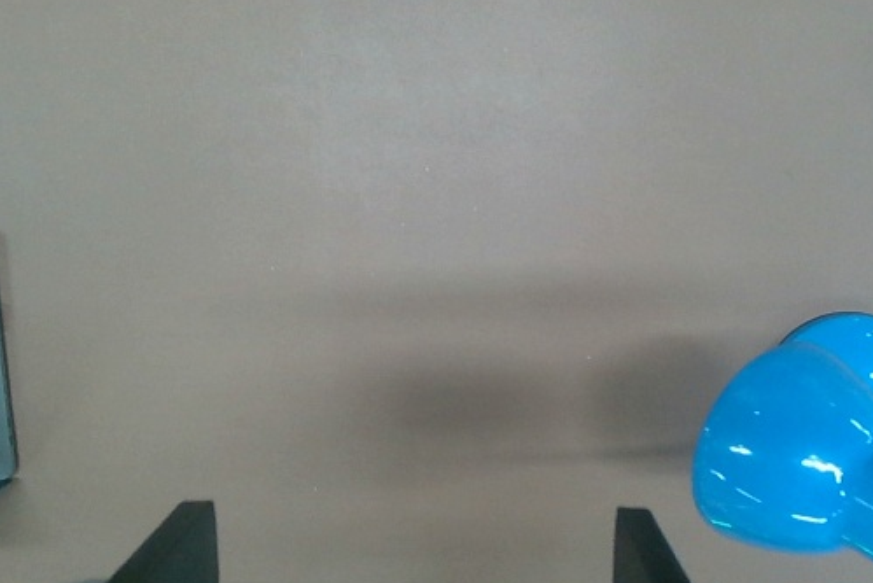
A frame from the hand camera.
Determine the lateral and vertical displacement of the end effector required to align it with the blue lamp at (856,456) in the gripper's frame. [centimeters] Go 19.7cm to the right and 4.4cm down.
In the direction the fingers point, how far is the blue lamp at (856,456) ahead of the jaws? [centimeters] Around 14.9cm to go.
